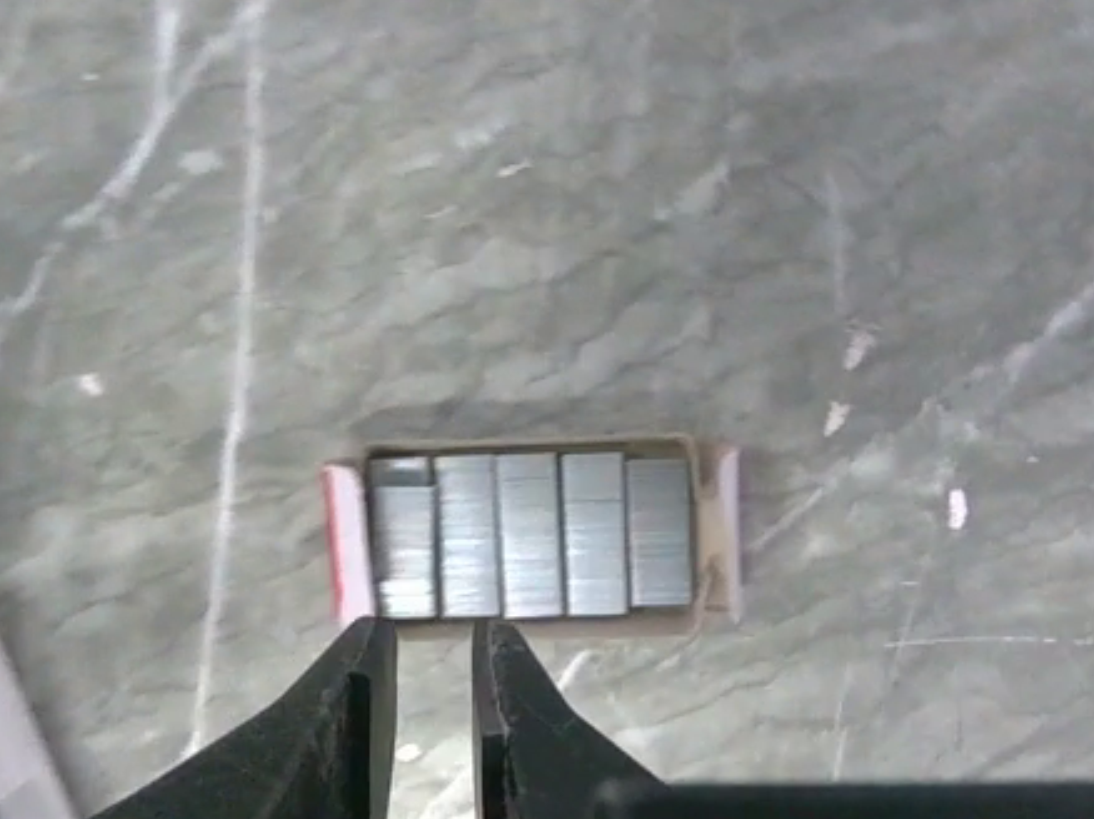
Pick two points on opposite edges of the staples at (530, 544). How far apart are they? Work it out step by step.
Actual size ≈ 3.4 cm
Endpoints: (526, 456), (535, 616)
Size in pixels = sqrt((535 - 526)^2 + (616 - 456)^2) = 160 px
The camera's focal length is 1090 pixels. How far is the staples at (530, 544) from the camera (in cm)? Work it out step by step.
Distance = focal length * actual size / size in pixels = 1090 * 3.4 / 160 = 23.2 cm
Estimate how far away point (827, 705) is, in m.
0.23
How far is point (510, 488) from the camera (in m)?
0.23
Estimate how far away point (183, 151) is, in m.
0.23
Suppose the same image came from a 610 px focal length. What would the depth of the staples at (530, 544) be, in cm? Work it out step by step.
Distance = focal length * actual size / size in pixels = 610 * 3.4 / 160 = 13.0 cm
